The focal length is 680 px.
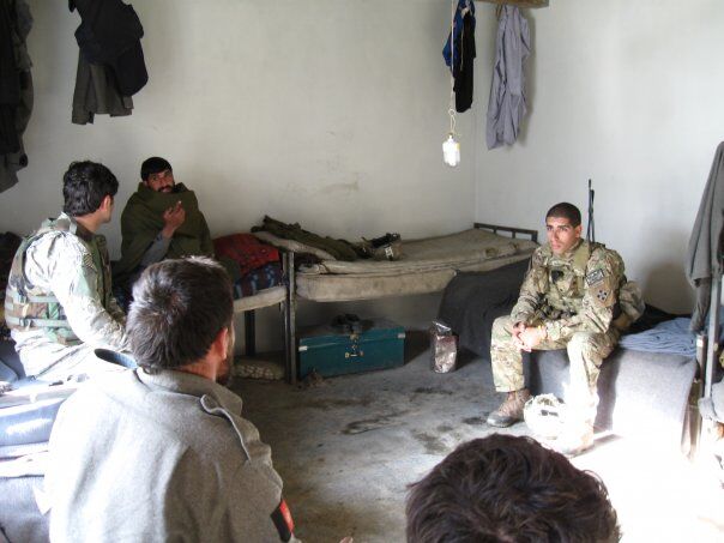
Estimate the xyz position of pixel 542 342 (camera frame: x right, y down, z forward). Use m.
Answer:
(0.97, 0.38, 3.68)

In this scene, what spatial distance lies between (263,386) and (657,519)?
8.33 feet

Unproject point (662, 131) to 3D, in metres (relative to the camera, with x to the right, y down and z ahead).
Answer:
(1.88, -0.88, 4.26)

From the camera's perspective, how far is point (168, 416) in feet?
4.28

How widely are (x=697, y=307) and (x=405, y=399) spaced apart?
69.7 inches

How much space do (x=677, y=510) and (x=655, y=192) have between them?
86.1 inches

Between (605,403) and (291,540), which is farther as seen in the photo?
(605,403)

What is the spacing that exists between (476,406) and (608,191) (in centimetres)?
181

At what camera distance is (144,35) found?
14.4 ft

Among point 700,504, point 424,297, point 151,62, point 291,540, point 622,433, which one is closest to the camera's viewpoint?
point 291,540

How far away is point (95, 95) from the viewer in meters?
3.84

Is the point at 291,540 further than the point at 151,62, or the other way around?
the point at 151,62

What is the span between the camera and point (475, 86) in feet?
19.0

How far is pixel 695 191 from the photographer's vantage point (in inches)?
160

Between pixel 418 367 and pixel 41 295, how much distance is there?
270 cm

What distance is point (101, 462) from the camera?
1.33 metres

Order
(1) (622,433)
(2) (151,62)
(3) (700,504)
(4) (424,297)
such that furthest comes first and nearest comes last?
(4) (424,297) > (2) (151,62) > (1) (622,433) > (3) (700,504)

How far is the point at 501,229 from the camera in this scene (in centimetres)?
570

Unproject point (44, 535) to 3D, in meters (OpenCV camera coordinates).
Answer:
(-0.97, 0.81, 2.08)

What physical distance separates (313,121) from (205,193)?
1.01 metres

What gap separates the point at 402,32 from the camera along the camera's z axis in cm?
543

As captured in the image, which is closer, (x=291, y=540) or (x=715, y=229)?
(x=291, y=540)

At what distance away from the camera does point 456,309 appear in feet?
15.2
